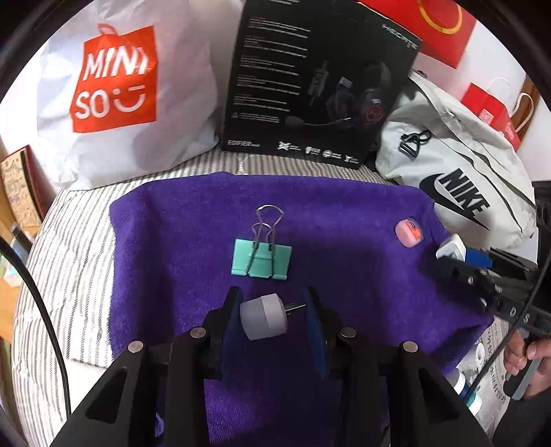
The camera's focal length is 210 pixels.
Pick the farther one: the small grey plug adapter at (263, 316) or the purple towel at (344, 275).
The purple towel, by depth.
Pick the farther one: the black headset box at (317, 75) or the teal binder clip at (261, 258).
The black headset box, by depth.
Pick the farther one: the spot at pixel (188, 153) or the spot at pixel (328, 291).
The spot at pixel (188, 153), by depth.
